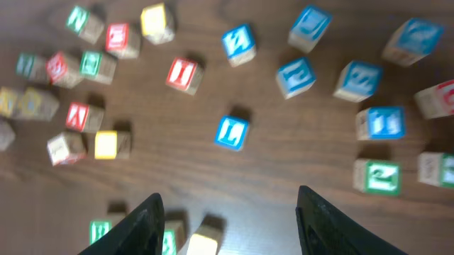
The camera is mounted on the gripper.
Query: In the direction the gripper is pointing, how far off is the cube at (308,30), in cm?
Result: 19.3 cm.
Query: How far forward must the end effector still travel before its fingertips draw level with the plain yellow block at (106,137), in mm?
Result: 180 mm.
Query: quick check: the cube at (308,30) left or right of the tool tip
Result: Right.
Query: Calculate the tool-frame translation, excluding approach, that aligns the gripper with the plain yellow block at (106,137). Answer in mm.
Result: Left: 147 mm / down: 59 mm.
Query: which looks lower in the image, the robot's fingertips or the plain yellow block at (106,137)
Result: The robot's fingertips.
